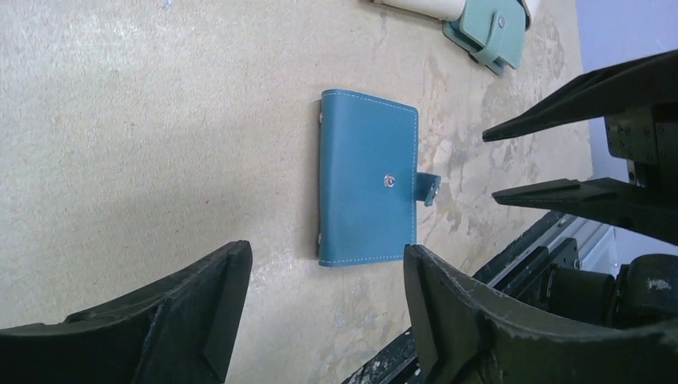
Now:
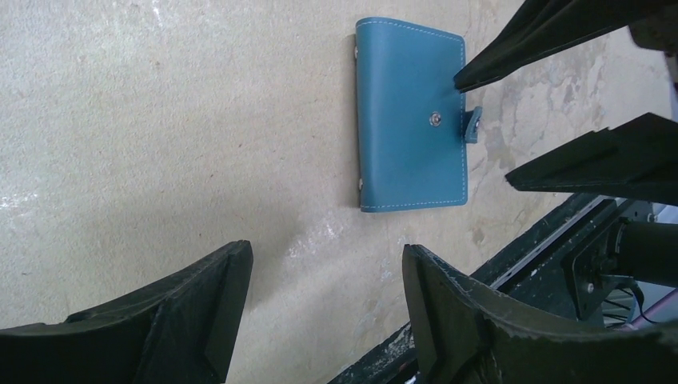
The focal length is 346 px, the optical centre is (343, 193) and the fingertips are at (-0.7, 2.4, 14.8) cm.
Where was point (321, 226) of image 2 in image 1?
[280, 277]
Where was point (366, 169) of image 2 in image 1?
[325, 223]
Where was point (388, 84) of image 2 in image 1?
[349, 148]
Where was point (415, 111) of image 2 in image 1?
[372, 172]
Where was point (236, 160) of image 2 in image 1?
[202, 215]
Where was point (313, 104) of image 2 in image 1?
[278, 163]
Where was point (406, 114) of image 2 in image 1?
[364, 175]
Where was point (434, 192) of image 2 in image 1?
[387, 247]
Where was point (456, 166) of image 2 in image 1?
[407, 223]
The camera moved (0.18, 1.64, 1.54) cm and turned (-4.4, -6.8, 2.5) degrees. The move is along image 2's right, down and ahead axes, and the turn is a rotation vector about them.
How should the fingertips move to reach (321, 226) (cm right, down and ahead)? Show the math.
In image 1: (280, 277)
Lens distortion: small
Corrected for the turn = (280, 277) rotated by (4.4, 6.8, -2.5) degrees = (325, 250)
Parallax in y = 250 − 226 = 24 px
Pixels from centre = 250 − 193 = 57 px
Depth = (focal length × move down − pixels from centre × move ahead) / parallax = (346 × 1.64 − 57 × 1.54) / 24 = (567.44 − 87.78) / 24 = 479.66 / 24 = 20.0 cm
Right of the camera = (x − centre x) × depth / focal length = (321 − 343) × 20.0 / 346 = -1.3 cm
Down from the camera = (y − centre y) × depth / focal length = (226 − 193) × 20.0 / 346 = 1.9 cm
From the fingertips = (right, down, depth) − fingertips = (-1.3, 1.9, 20.0) − (-0.7, 2.4, 14.8) = (-0.6, -0.5, 5.2) cm
Is that point where the fingertips would close? no
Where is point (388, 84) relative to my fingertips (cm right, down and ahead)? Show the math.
In image 1: (349, 148)
Lens distortion: small
Corrected for the turn = (349, 148) rotated by (4.4, 6.8, -2.5) degrees = (388, 119)
Parallax in y = 119 − 84 = 35 px
Pixels from centre = 119 − 193 = -74 px
Depth = (focal length × move down − pixels from centre × move ahead) / parallax = (346 × 1.64 − (-74) × 1.54) / 35 = (567.44 − (-113.96)) / 35 = 681.4 / 35 = 19.5 cm
Right of the camera = (x − centre x) × depth / focal length = (388 − 343) × 19.5 / 346 = 2.5 cm
Down from the camera = (y − centre y) × depth / focal length = (84 − 193) × 19.5 / 346 = -6.1 cm
From the fingertips = (right, down, depth) − fingertips = (2.5, -6.1, 19.5) − (-0.7, 2.4, 14.8) = (3.2, -8.5, 4.7) cm
Is that point where the fingertips would close? no
